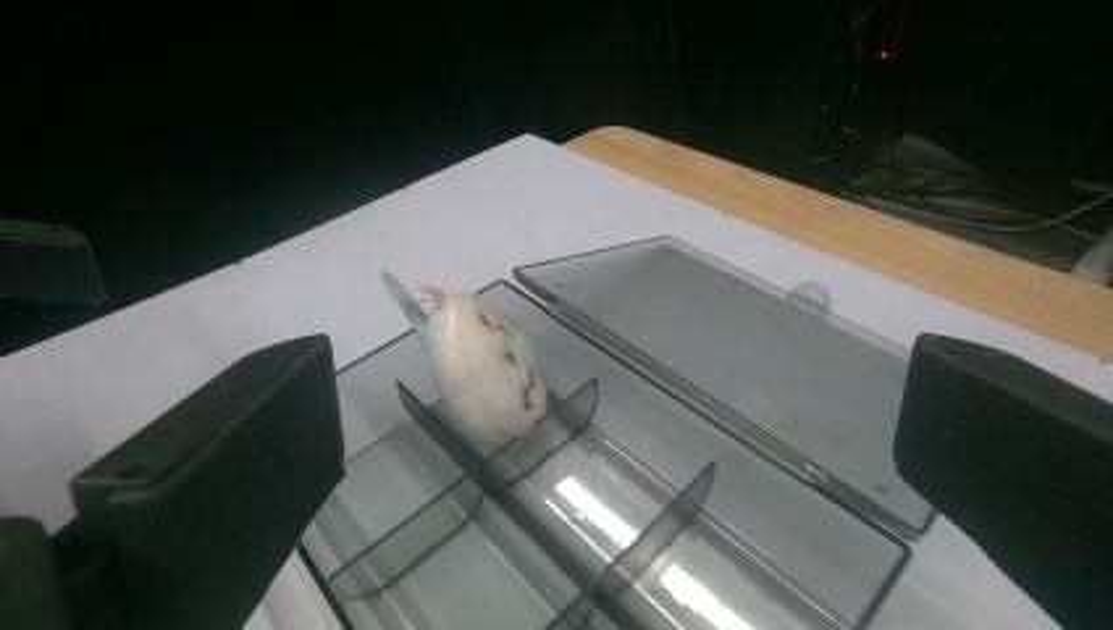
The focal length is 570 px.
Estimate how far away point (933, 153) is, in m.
1.933
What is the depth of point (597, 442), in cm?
24.3
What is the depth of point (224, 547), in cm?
6.0
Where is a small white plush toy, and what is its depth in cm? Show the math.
Position in the image: (481, 350)
Edges: (432, 364), (511, 323)
Size in pixels = √((511 − 432)² + (364 − 323)²) = 89 px
Real size ≈ 3.6 cm
Distance = focal length × real size ÷ size in pixels = 570 × 3.6 ÷ 89 = 23.1 cm
